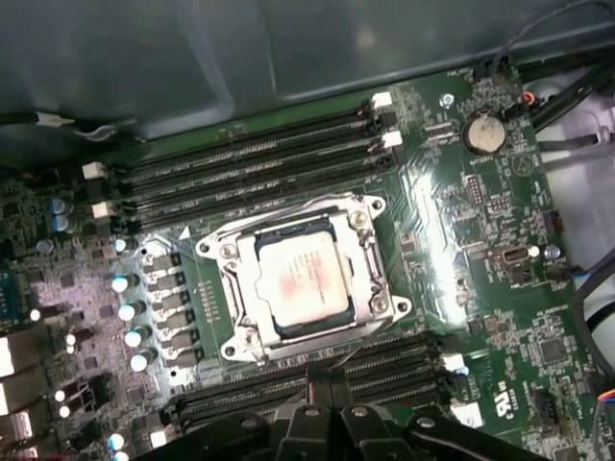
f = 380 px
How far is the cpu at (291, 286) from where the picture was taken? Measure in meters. The cpu at (291, 286) sits about 0.194 meters away.
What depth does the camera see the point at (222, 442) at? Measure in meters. It's 0.095 meters away.
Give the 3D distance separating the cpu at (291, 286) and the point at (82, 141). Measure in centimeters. 12.6 centimeters
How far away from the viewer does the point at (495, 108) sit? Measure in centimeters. It's about 20.9 centimeters away.
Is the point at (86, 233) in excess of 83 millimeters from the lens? Yes
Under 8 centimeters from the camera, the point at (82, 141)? No
